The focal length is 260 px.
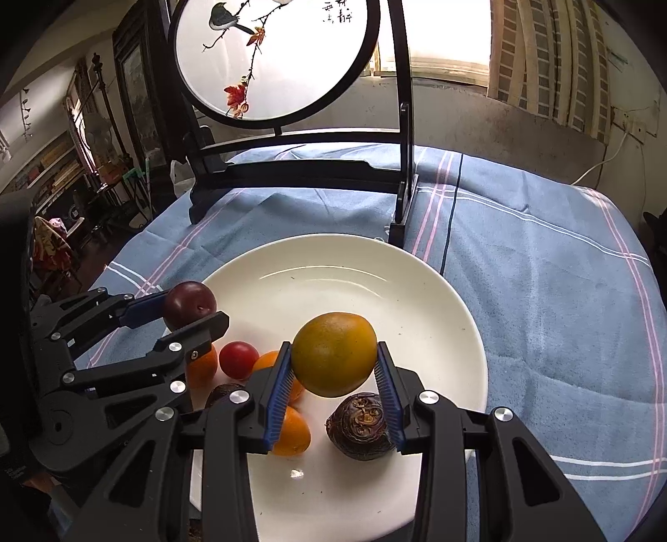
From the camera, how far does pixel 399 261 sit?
0.703ft

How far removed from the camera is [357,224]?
31.0 centimetres

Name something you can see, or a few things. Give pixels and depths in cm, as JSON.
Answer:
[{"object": "small red tomato", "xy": [239, 360], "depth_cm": 17.2}, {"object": "white plate", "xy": [334, 259], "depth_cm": 24.1}, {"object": "blue striped tablecloth", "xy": [542, 292], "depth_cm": 20.1}, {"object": "yellow-green round fruit", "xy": [334, 355], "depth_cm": 9.9}]

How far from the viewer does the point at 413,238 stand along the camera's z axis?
27.9cm

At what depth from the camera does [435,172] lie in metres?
0.366

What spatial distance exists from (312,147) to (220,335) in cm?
47.2

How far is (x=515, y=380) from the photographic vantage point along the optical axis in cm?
15.4

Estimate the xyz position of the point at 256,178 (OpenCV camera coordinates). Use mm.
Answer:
(-122, -163, 361)

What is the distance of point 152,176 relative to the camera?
1.279 m

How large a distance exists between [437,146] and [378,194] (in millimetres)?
678

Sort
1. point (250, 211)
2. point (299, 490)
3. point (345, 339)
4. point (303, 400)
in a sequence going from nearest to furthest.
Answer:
point (345, 339) → point (299, 490) → point (303, 400) → point (250, 211)

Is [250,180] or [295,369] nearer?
[295,369]

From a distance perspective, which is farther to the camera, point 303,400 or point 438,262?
point 438,262

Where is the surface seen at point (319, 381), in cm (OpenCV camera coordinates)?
(-0.6, 3.9, 9.9)

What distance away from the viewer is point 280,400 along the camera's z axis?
0.284 ft

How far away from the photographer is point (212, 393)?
0.490ft

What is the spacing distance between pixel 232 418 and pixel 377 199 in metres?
0.330

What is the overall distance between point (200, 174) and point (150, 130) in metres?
1.316
